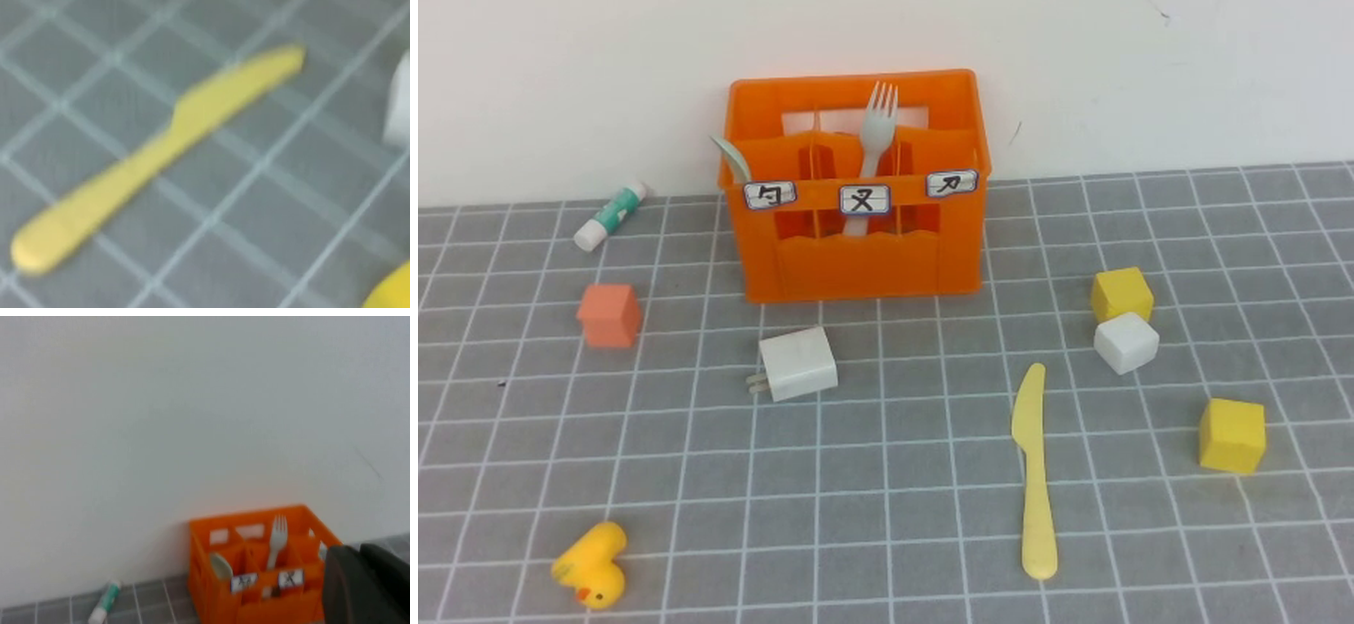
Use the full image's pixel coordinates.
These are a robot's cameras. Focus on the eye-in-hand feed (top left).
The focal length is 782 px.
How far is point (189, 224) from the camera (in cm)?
35.5
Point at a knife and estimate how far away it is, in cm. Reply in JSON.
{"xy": [157, 156], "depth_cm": 37.0}
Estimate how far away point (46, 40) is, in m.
0.414
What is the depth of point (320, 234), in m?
0.353
